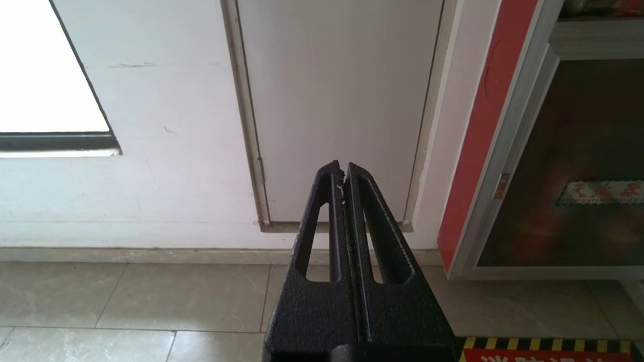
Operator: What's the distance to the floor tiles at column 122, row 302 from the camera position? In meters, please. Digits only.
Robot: 1.299
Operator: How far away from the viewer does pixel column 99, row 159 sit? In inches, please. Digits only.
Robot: 44.8
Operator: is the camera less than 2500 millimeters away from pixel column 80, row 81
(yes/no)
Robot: yes
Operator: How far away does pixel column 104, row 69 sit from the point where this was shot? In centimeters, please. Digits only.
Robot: 95.0
